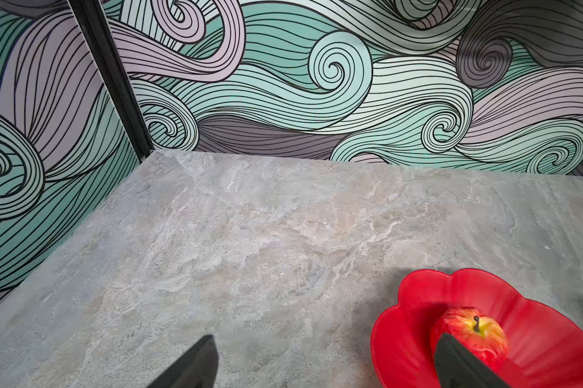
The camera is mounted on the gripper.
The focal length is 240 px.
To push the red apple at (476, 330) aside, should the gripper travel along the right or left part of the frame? right
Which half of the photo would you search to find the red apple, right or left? right
